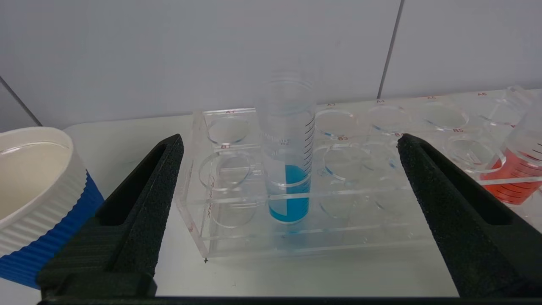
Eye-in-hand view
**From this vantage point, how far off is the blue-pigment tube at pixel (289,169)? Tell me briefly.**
Depth: 6 in.

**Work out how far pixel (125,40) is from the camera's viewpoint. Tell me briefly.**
It's about 10 in away.

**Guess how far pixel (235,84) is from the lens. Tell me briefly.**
Its depth is about 12 in.

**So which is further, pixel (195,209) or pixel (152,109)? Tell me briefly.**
pixel (152,109)

